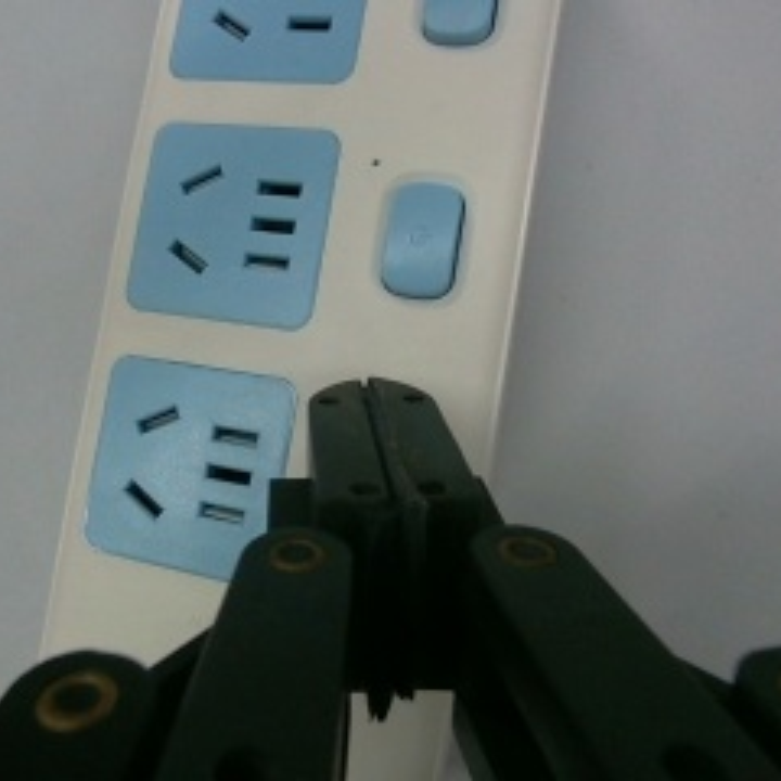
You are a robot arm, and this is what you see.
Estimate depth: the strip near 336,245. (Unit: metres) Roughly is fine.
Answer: 0.12 metres
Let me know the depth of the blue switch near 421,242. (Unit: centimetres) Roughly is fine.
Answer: 11 centimetres
